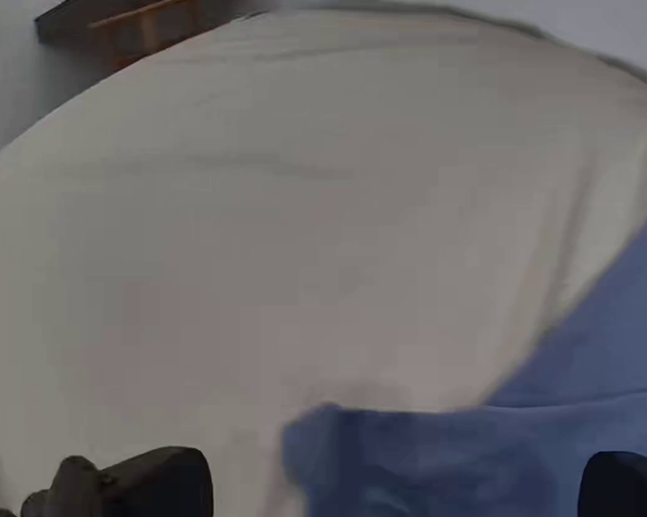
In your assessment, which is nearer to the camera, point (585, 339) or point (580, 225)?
point (585, 339)

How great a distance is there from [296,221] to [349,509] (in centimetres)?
19.1

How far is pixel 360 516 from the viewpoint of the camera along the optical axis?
12.7cm

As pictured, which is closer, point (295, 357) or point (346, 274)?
point (295, 357)

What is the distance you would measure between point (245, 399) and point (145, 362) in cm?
7.0

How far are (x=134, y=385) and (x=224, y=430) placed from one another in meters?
0.065

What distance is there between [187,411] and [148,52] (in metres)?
1.223

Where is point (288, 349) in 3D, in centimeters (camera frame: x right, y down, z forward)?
(-2.0, 4.9, 19.0)

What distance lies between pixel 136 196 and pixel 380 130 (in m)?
0.248

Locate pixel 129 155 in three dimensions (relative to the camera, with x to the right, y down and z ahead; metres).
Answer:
(-0.228, -0.119, 0.366)

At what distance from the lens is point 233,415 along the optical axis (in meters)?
0.167

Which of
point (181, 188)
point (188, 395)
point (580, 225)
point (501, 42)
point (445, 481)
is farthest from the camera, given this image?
point (501, 42)

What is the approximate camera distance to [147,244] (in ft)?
0.853

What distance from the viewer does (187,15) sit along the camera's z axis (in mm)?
1128

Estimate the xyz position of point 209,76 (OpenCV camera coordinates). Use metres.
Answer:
(-0.195, -0.293, 0.517)

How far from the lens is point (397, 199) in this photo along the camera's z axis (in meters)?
0.268

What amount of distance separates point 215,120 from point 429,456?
0.401 metres

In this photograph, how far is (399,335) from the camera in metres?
0.188

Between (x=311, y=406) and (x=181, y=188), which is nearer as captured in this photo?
(x=311, y=406)

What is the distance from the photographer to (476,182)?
0.280 metres

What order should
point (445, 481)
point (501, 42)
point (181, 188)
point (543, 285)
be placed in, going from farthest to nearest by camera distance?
point (501, 42) → point (181, 188) → point (543, 285) → point (445, 481)

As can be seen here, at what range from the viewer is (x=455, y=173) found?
290 millimetres

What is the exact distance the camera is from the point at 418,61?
1.674ft
